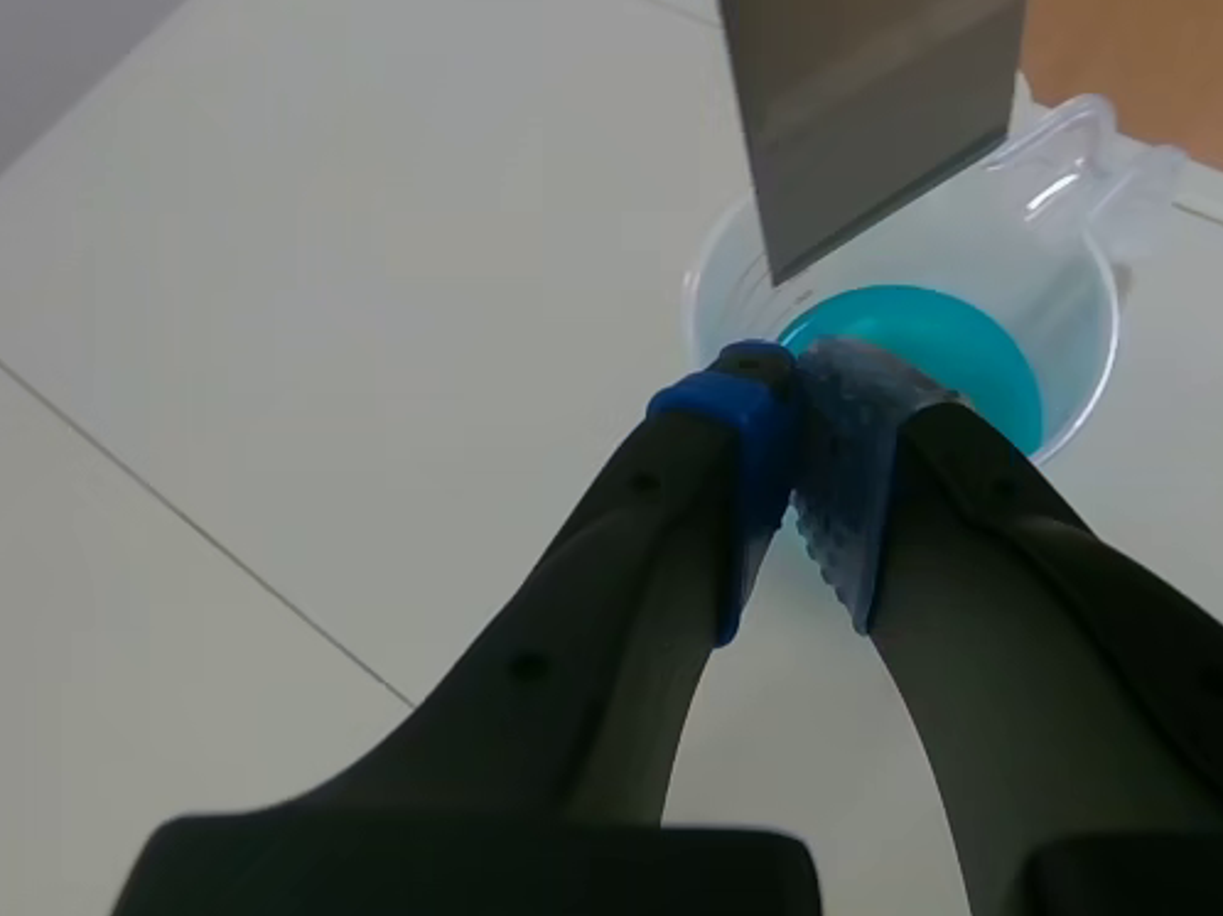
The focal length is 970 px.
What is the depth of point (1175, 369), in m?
0.281
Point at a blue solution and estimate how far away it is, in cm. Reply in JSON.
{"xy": [931, 330], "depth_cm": 27.6}
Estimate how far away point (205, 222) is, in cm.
37.1
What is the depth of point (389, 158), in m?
0.370
